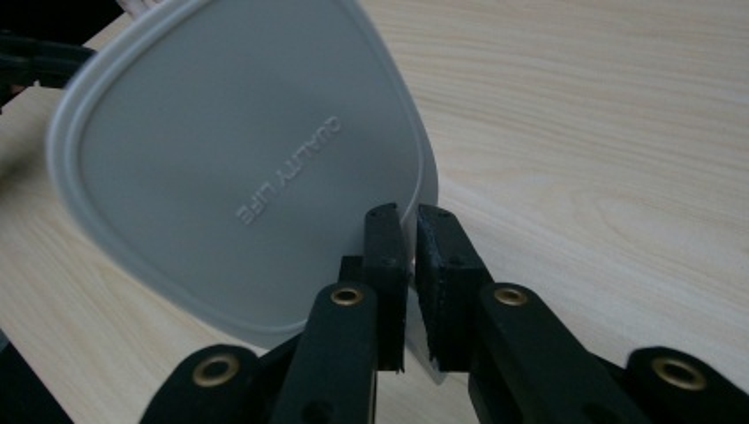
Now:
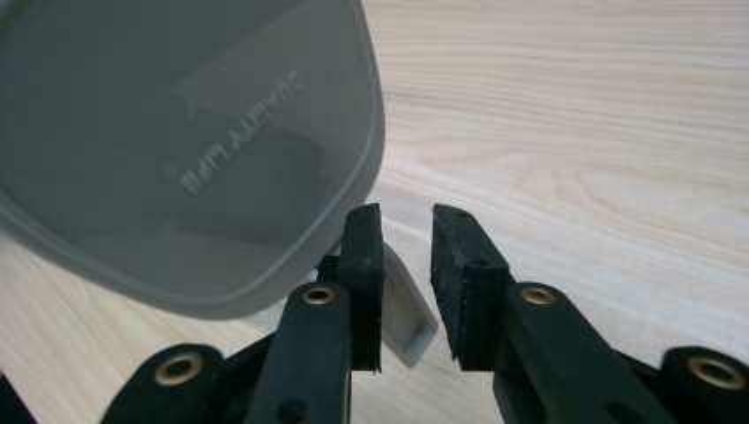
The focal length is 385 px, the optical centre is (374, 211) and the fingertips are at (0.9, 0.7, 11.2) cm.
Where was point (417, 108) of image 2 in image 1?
[440, 115]
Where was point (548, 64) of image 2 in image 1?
[571, 82]
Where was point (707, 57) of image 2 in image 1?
[724, 91]
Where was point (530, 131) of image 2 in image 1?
[551, 151]
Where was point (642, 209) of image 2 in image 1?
[654, 241]
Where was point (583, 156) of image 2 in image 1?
[602, 182]
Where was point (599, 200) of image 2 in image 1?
[615, 229]
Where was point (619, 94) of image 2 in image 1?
[638, 121]
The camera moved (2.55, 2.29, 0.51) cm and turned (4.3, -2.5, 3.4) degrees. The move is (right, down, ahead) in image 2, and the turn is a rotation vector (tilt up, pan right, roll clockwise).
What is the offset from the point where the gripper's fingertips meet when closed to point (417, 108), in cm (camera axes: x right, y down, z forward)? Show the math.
In image 1: (440, 115)
Lens distortion: small
With the camera's turn undone = (440, 115) rotated by (-4.3, 2.5, -3.4) degrees = (451, 140)
Shift in x = 451 - 417 = 34 px
Pixels from centre = 451 - 374 = 77 px
Depth = (focal length · move right - pixels from centre · move ahead) / shift = (385 · 2.55 - 77 · 0.51) / 34 = (981.75 - 39.27) / 34 = 942.48 / 34 = 27.7 cm
Right of the camera = (x - centre x) · depth / focal length = (417 - 374) · 27.7 / 385 = 3.1 cm
Down from the camera = (y - centre y) · depth / focal length = (108 - 211) · 27.7 / 385 = -7.4 cm
Offset = (right, down, depth) - fingertips = (3.1, -7.4, 27.7) - (0.9, 0.7, 11.2) = (2.2, -8.1, 16.5) cm
Between the fingers? no
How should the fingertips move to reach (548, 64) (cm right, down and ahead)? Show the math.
In image 1: (571, 82)
Lens distortion: small
With the camera's turn undone = (571, 82) rotated by (-4.3, 2.5, -3.4) degrees = (581, 99)
Shift in y = 99 - 64 = 35 px
Pixels from centre = 99 - 211 = -112 px
Depth = (focal length · move down - pixels from centre · move ahead) / shift = (385 · 2.29 - (-112) · 0.51) / 35 = (881.65 - (-57.12)) / 35 = 938.77 / 35 = 26.8 cm
Right of the camera = (x - centre x) · depth / focal length = (548 - 374) · 26.8 / 385 = 12.1 cm
Down from the camera = (y - centre y) · depth / focal length = (64 - 211) · 26.8 / 385 = -10.2 cm
Offset = (right, down, depth) - fingertips = (12.1, -10.2, 26.8) - (0.9, 0.7, 11.2) = (11.2, -10.9, 15.6) cm
Between the fingers? no
